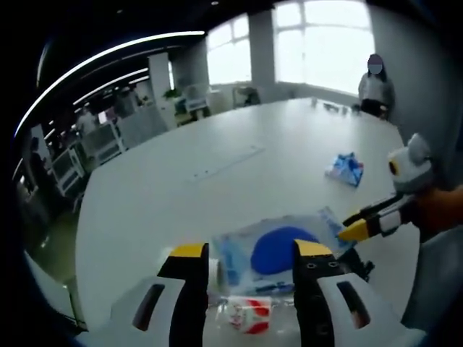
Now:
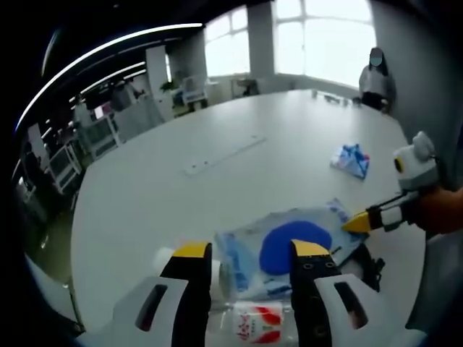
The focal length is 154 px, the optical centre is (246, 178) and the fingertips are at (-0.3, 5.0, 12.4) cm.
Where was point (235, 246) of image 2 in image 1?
[229, 247]
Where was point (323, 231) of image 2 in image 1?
[312, 236]
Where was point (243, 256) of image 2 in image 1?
[236, 256]
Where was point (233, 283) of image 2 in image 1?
[226, 278]
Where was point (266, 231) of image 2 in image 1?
[259, 235]
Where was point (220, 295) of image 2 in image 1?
[216, 290]
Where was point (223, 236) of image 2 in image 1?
[219, 237]
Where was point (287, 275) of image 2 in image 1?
[281, 275]
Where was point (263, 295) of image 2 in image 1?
[252, 291]
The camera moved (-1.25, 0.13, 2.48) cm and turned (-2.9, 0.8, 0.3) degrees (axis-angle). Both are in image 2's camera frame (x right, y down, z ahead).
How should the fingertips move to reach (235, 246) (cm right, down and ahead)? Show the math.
Same point in image 1: (229, 247)
Lens distortion: small
Corrected for the turn = (229, 247) rotated by (2.9, -0.8, -0.3) degrees = (228, 238)
Disparity in y = 238 - 246 = -8 px, too small to triangulate
Depth by eye ~ 20.7 cm
Right of the camera ~ -1.6 cm
Down from the camera ~ 9.9 cm
From the fingertips = (right, down, depth) - fingertips = (-1.6, 9.9, 20.7) - (-0.3, 5.0, 12.4) = (-1.3, 4.9, 8.3) cm
Between the fingers? no
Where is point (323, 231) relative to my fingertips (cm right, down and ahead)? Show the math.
Same point in image 1: (312, 236)
Lens distortion: too large to triangulate
Depth by eye ~ 20.7 cm
Right of the camera ~ 11.8 cm
Down from the camera ~ 8.3 cm
From the fingertips = (right, down, depth) - fingertips = (11.8, 8.3, 20.7) - (-0.3, 5.0, 12.4) = (12.1, 3.3, 8.3) cm
Between the fingers? no
